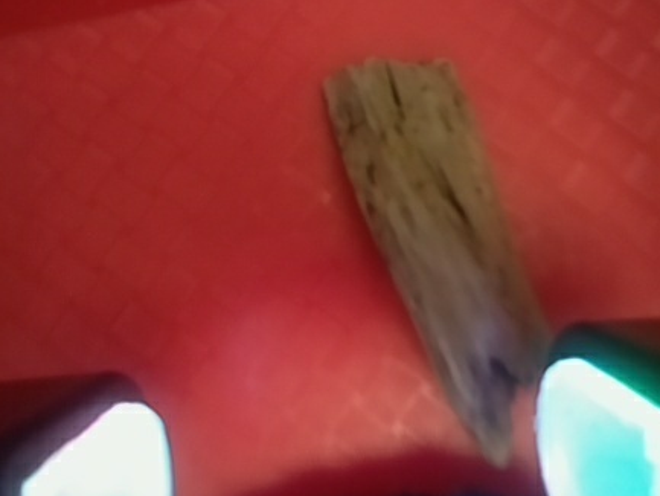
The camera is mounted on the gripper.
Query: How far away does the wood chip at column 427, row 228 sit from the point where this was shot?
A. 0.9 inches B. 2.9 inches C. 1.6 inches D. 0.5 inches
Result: B
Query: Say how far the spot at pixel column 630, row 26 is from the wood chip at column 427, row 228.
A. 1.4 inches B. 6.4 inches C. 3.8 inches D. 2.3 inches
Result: D
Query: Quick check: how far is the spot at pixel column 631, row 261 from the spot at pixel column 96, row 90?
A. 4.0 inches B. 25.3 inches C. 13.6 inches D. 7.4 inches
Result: A
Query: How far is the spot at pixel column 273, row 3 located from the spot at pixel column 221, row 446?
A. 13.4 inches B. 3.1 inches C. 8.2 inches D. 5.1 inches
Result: B
